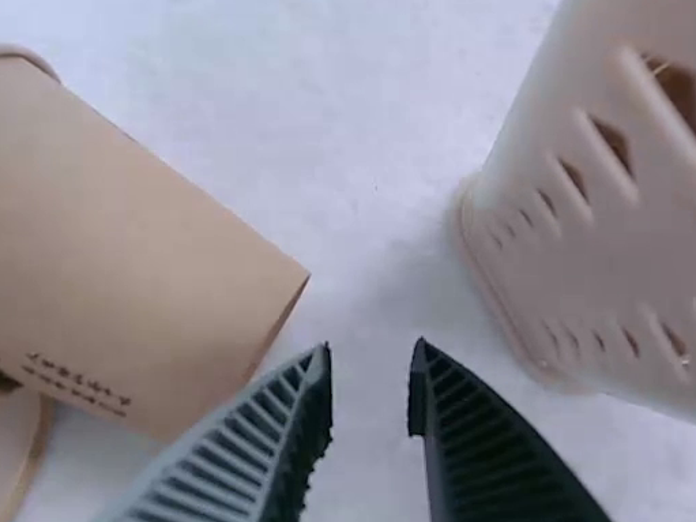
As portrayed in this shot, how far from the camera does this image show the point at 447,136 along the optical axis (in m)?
0.18

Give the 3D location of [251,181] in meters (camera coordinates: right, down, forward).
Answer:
(-0.028, -0.023, 0.181)

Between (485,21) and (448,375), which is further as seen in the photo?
(485,21)

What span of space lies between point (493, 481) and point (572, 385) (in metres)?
0.09

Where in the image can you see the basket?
[640, 199]

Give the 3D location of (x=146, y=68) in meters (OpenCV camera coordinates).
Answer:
(-0.060, -0.057, 0.183)

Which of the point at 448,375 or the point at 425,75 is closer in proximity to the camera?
the point at 448,375

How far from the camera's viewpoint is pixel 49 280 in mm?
123

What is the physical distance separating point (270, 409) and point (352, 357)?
6.4 cm

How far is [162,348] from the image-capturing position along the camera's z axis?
12.6 centimetres

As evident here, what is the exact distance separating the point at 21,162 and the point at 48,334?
0.03m

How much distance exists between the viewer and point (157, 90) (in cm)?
18.3

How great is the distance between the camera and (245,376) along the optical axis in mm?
130

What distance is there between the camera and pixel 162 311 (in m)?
0.13

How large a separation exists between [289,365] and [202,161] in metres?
0.08

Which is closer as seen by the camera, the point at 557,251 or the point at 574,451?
the point at 557,251

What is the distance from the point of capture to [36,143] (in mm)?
125

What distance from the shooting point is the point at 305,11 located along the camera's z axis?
0.18m
